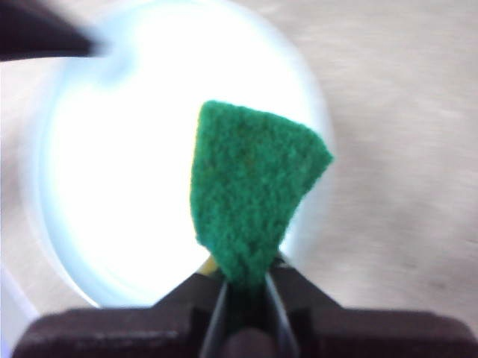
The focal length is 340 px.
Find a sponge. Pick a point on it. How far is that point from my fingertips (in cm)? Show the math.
Where the fingertips would meet: at (244, 242), depth ≈ 13.4 cm
Sponge: at (259, 159), depth ≈ 10.2 cm
Forward = object depth − fingertip depth = 10.2 − 13.4 = -3.2 cm
Right of the fingertips ≈ 0.5 cm
Down from the fingertips ≈ -3.1 cm
Distance = √(forward² + right² + down²) = √((-3.2)² + 0.5² + (-3.1)²) = 4.5 cm
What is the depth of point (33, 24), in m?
0.226
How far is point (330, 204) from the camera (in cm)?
31.3
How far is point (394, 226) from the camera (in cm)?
29.4
